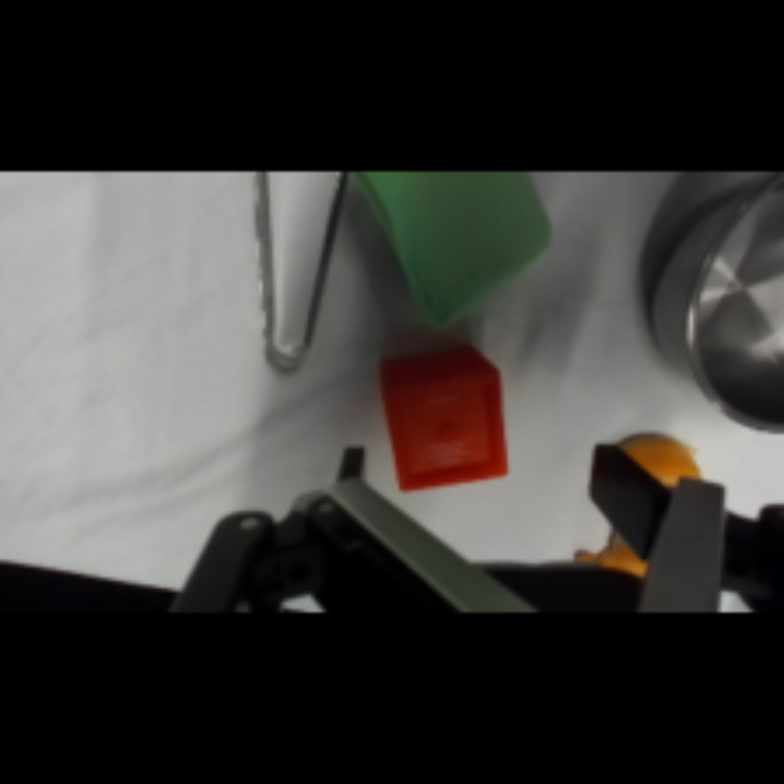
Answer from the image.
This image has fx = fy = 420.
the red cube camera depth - 20.4cm
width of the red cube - 5.2cm
